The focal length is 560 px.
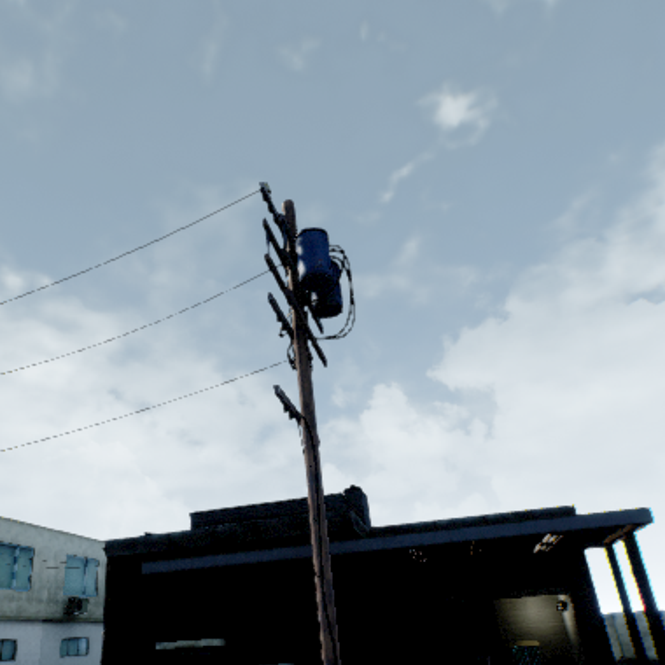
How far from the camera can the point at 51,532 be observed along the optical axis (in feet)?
99.7

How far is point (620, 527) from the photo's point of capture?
59.5 feet

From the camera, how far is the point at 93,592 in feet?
109

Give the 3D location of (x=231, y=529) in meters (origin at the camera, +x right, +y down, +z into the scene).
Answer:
(-3.84, 7.46, 19.78)

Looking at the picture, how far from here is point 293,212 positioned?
9727mm

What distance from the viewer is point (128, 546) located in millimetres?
20207

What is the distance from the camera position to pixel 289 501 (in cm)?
2327

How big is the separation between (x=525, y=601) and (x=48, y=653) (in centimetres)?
2580

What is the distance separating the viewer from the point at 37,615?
90.6 ft

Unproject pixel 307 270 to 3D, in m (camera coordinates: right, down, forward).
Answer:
(-0.44, -0.82, 8.34)

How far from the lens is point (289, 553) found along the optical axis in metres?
17.7

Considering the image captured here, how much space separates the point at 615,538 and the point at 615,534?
8.2 inches

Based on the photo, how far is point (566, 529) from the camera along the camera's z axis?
16.6 meters

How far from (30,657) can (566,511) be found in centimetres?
2763

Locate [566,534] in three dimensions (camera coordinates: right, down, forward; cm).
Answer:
(747, 678, 1864)
